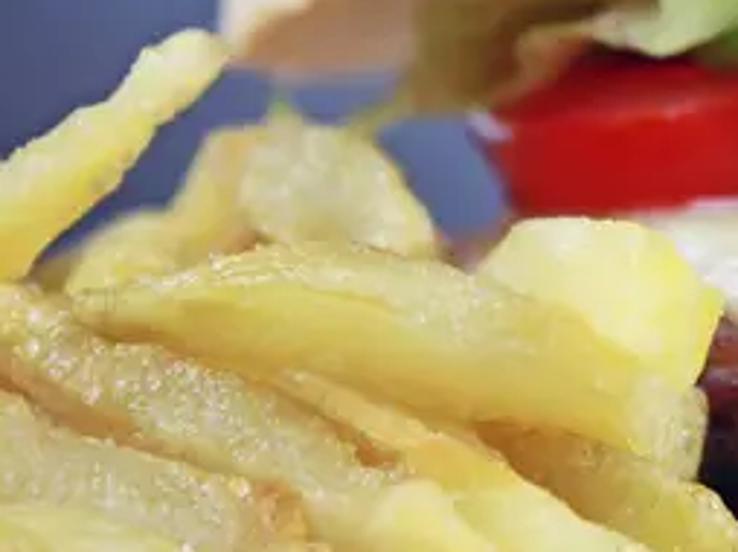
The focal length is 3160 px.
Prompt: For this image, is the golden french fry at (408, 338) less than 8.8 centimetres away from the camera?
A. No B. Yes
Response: A. No

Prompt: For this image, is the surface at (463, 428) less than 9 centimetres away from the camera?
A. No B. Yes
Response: A. No

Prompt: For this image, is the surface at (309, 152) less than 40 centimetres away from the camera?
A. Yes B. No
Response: A. Yes

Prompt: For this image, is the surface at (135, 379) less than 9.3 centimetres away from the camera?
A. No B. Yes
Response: A. No

